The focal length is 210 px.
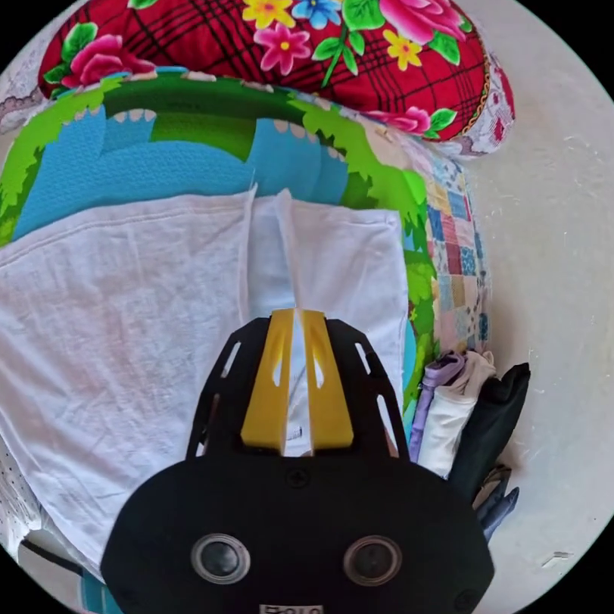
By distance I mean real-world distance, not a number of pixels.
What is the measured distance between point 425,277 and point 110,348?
1.975 ft

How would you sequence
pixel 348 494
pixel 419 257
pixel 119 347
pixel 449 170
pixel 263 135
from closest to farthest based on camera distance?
pixel 348 494, pixel 119 347, pixel 263 135, pixel 419 257, pixel 449 170

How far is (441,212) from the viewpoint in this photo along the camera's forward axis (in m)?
0.56

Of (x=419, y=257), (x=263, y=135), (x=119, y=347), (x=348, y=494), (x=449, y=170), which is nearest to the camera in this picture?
(x=348, y=494)

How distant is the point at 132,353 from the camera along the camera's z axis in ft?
0.65

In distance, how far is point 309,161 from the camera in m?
0.31

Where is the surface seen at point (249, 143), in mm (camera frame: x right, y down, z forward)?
(-83, -245, 257)

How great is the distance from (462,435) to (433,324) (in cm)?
29.0

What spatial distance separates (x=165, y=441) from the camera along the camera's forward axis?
0.21 m

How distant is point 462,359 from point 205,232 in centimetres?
61.7

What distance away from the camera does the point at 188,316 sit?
0.23 m

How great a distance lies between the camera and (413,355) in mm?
433

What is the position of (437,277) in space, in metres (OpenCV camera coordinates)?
(0.346, -0.080, 0.504)

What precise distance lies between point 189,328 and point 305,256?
0.18 m

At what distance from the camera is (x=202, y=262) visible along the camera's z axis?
0.24 m

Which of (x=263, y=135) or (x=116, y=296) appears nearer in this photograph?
(x=116, y=296)

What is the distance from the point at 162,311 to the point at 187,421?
14.4 centimetres

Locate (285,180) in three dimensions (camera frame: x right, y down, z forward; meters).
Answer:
(-0.032, -0.191, 0.289)

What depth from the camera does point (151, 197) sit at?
0.21 metres

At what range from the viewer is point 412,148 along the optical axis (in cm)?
48.0

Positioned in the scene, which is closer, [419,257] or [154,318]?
[154,318]

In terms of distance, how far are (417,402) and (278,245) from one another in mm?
481

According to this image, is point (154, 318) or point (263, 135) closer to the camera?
point (154, 318)
